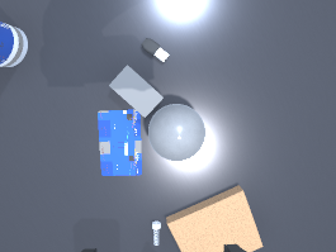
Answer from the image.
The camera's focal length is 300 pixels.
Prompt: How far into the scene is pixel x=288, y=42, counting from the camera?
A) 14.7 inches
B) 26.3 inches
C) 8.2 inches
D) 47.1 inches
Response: A

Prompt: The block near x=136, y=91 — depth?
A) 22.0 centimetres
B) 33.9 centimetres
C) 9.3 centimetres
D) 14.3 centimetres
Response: B

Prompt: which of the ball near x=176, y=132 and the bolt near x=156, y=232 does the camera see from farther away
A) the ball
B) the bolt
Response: B

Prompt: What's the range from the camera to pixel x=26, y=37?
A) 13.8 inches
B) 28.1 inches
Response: A

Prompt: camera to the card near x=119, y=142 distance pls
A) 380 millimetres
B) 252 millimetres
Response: A

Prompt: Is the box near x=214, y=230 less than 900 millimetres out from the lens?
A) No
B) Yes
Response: B

